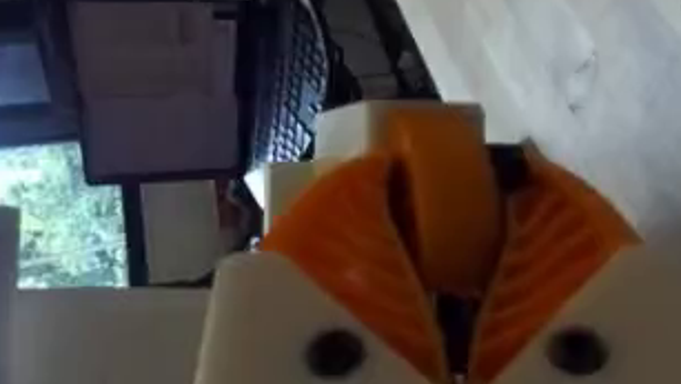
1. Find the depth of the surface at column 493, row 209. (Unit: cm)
17.5cm
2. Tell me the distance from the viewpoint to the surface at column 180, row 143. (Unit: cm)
123.7cm
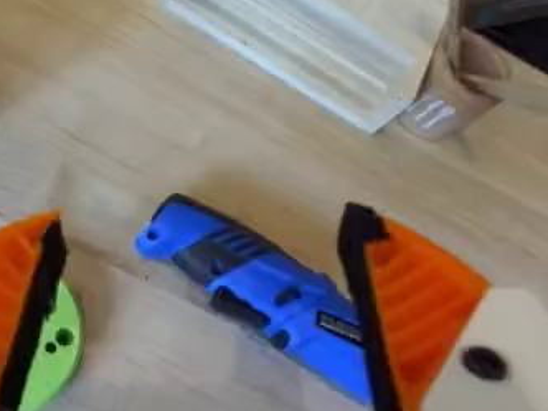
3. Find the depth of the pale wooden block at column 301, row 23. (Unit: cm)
42.5cm
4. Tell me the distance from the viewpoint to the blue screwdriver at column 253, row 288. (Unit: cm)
33.5cm
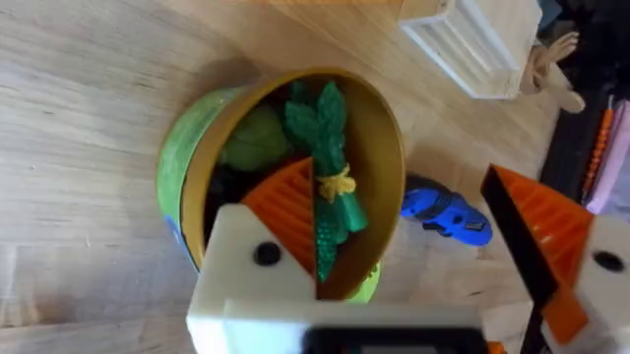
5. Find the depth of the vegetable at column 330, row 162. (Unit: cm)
20.9cm
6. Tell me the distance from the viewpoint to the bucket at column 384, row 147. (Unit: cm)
23.0cm
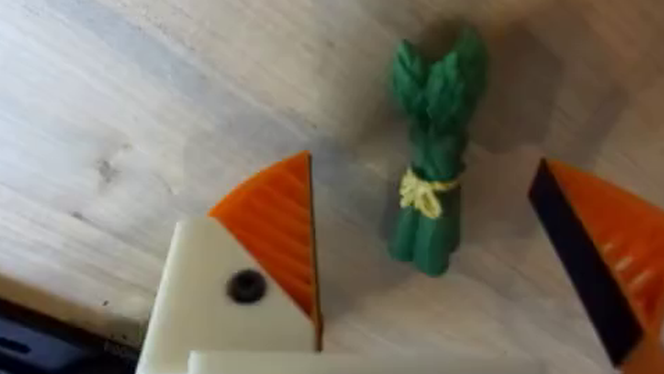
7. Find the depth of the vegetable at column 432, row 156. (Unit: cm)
18.9cm
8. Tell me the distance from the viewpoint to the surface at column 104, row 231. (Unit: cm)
20.9cm
